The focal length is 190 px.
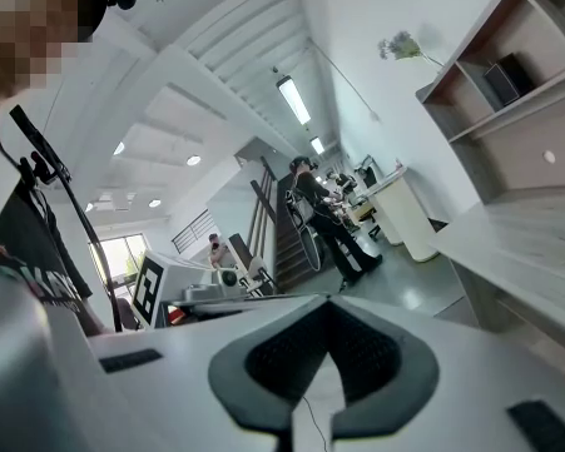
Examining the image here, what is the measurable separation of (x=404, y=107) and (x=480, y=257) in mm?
1064

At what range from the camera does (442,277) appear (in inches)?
36.07

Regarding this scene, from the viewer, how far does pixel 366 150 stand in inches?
97.70

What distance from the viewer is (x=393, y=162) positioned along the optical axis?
5.571ft

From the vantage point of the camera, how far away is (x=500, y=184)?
44.6cm

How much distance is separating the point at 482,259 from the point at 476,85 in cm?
49.5

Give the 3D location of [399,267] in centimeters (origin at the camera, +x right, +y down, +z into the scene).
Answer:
(100.5, 39.2, 145.3)

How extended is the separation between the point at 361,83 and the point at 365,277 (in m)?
1.845

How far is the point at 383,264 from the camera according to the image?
170.1 centimetres

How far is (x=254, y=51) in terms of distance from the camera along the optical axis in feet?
4.919

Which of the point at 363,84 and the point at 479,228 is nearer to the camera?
the point at 479,228

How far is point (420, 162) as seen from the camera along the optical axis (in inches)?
44.93

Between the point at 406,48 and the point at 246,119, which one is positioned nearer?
the point at 406,48

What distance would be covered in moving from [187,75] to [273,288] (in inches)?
111.12

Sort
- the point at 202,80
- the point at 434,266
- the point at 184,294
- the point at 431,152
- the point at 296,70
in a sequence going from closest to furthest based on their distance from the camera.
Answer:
the point at 184,294, the point at 431,152, the point at 434,266, the point at 202,80, the point at 296,70

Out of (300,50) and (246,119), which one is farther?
(246,119)

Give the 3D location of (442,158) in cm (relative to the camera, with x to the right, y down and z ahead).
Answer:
(95.3, -40.1, 83.0)

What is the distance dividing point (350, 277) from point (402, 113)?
161.2 cm

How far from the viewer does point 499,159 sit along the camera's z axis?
0.399 m

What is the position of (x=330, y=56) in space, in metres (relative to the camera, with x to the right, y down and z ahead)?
(0.392, -1.701, 1.430)

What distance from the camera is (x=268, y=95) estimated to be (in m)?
2.239

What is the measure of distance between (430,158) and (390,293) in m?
1.035

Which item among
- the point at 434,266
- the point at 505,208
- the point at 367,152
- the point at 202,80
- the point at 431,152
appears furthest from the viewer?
the point at 367,152
